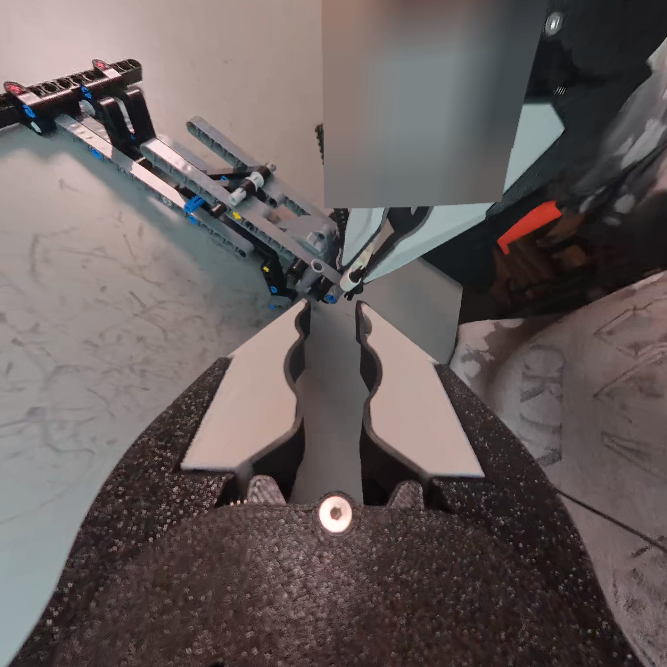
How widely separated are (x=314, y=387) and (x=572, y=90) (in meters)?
0.18

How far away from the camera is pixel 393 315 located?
9.95 inches

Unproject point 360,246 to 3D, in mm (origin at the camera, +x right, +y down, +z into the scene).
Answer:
(13, -42, 135)

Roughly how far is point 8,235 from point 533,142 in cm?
23.2

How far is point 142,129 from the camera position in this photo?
5.95 inches

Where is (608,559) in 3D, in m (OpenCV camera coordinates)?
(0.142, 0.117, 0.145)

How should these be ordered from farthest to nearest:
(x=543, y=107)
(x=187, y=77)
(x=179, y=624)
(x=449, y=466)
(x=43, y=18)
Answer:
1. (x=187, y=77)
2. (x=43, y=18)
3. (x=543, y=107)
4. (x=449, y=466)
5. (x=179, y=624)

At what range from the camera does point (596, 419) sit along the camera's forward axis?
6.99 inches

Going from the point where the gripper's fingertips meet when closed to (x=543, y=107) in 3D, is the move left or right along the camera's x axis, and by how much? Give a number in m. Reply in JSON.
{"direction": "right", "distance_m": 0.083}

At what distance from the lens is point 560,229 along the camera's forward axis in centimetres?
253.4

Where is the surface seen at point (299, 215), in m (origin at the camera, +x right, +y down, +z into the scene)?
(-0.020, -0.070, 0.165)

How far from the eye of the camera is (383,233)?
0.28m

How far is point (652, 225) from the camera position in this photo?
0.801 ft

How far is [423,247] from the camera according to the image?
0.448 feet

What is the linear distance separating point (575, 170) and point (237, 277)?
311 millimetres

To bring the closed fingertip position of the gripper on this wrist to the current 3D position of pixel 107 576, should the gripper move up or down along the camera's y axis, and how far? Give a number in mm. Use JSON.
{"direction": "down", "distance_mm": 55}

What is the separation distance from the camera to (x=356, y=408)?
0.20 m

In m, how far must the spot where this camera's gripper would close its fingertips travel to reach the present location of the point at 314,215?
0.06

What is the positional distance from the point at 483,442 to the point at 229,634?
0.201 ft

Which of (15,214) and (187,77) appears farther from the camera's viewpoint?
(187,77)

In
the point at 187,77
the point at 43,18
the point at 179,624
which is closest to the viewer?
the point at 179,624

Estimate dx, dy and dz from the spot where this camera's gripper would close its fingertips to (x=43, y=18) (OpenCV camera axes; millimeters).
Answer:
(-169, -169, 10)

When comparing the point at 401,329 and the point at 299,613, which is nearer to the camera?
the point at 299,613

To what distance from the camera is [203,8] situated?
239mm

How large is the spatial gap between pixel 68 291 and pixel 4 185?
57 mm

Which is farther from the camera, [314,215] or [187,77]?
[187,77]
